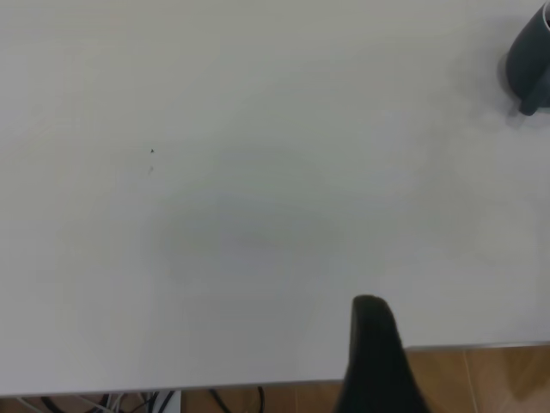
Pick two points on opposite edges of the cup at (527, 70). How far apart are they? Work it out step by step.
Real span ≈ 9.1 cm
Endpoints: (527, 24), (527, 114)
Span in the image = 114 - 24 = 90 px
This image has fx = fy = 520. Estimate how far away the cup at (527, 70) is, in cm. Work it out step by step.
Depth = focal length * real span / span in the image = 520 * 9.1 / 90 = 52.6 cm
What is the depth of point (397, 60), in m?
0.585
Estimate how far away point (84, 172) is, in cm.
51.7
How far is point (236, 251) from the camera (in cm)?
49.2
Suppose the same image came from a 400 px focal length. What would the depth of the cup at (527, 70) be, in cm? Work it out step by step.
Depth = focal length * real span / span in the image = 400 * 9.1 / 90 = 40.4 cm
